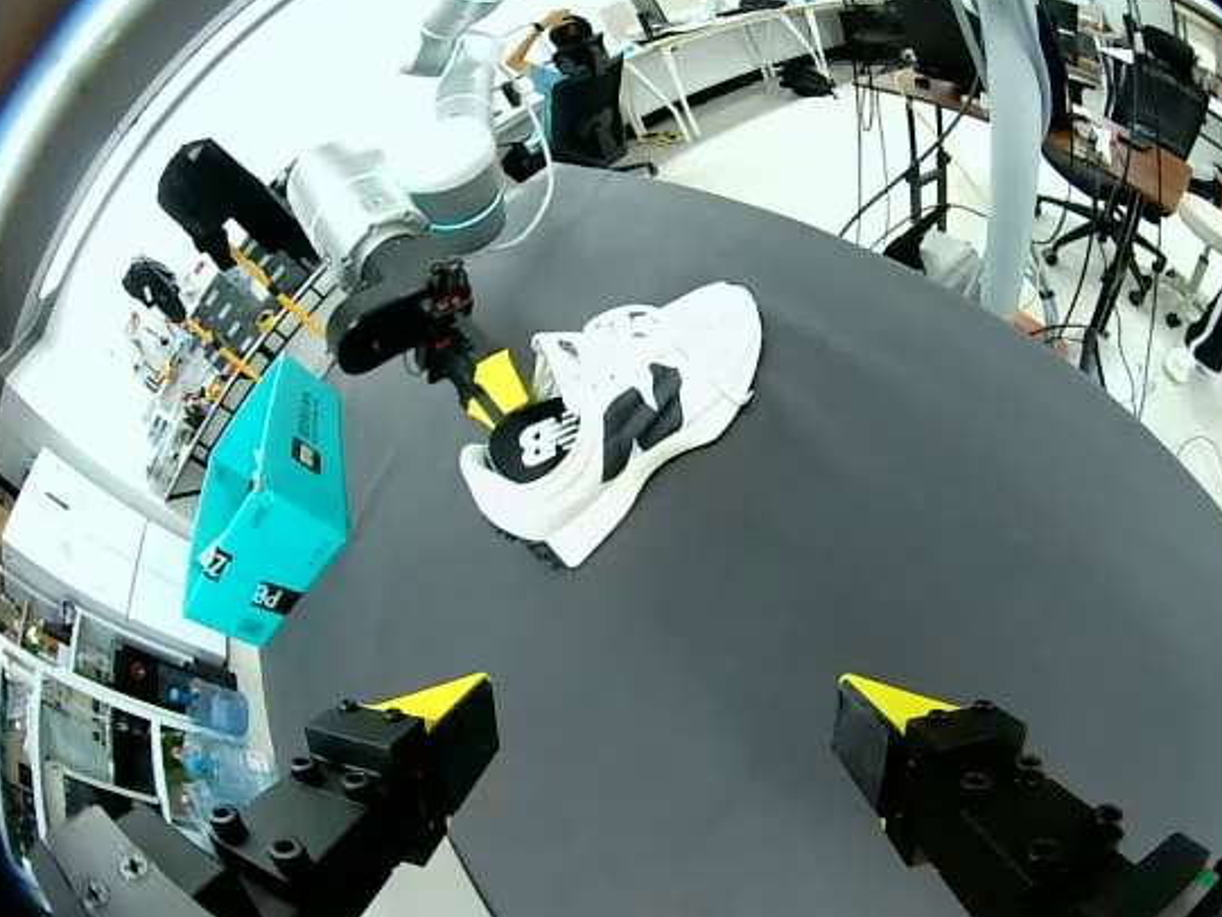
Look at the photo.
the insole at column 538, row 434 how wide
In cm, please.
approximately 6.3 centimetres
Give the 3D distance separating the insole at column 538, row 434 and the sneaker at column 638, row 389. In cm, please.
approximately 7.9 centimetres
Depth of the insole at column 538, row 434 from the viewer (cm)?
approximately 32.3 centimetres
